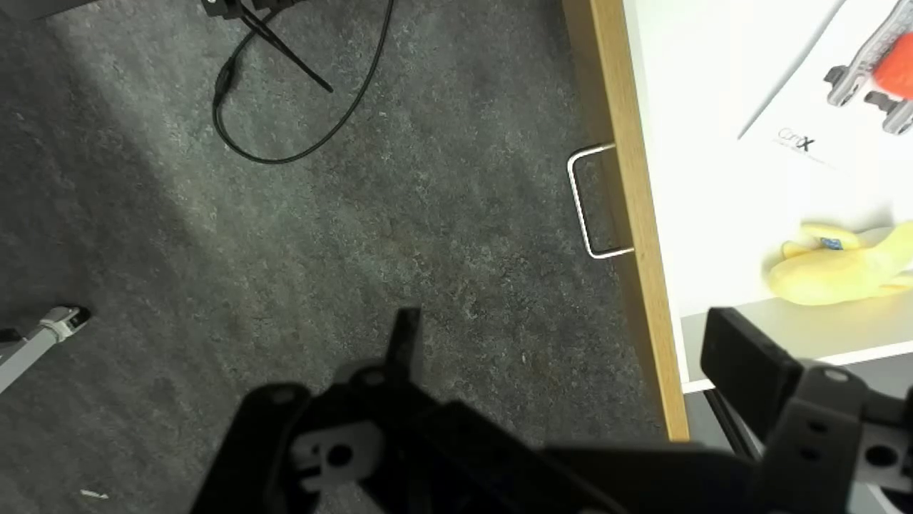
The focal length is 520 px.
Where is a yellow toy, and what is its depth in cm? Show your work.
Location: (832, 279)
Opposite edges: (838, 227), (839, 303)
Apparent span = sqrt((839 - 838)^2 + (303 - 227)^2) = 76 px
Real span ≈ 6.7 cm
Distance from the camera = focal length * real span / apparent span = 520 * 6.7 / 76 = 45.8 cm
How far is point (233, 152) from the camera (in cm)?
133.4
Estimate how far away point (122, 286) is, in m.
1.60
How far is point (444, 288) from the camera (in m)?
1.50
